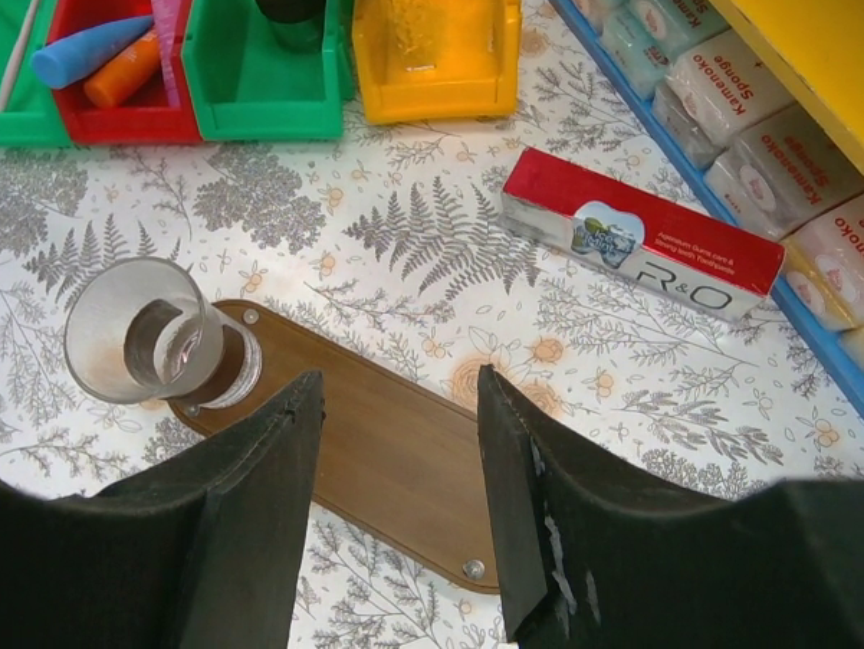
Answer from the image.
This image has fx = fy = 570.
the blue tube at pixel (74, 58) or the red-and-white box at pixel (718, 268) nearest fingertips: the red-and-white box
